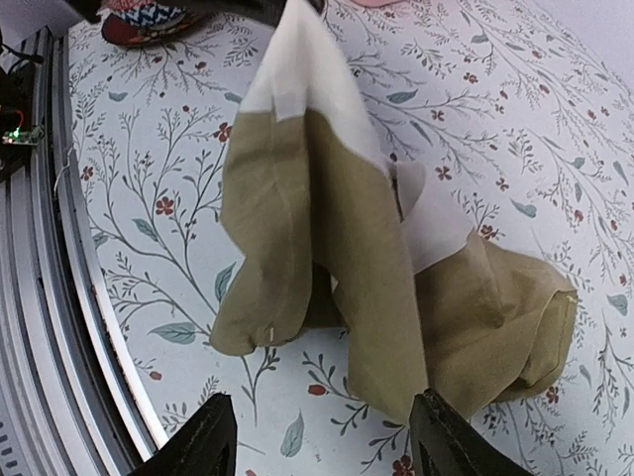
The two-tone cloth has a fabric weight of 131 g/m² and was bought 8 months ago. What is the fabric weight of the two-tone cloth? 131 g/m²
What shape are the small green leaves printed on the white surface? Pointed ovals
What up/down adjustment of the end effector, in its own frame, centers it on the spot at (337, 228)? Give it in cm. 3.4 up
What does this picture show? A robot's view of a two-tone white and olive-tan cloth being lifted above a white surface with a floral print.
How deep is the spot at (337, 228) relative to the fingertips, in the gripper's pointing direction? Give it in cm. Digits only. 5.6
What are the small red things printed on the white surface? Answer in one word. Flowers
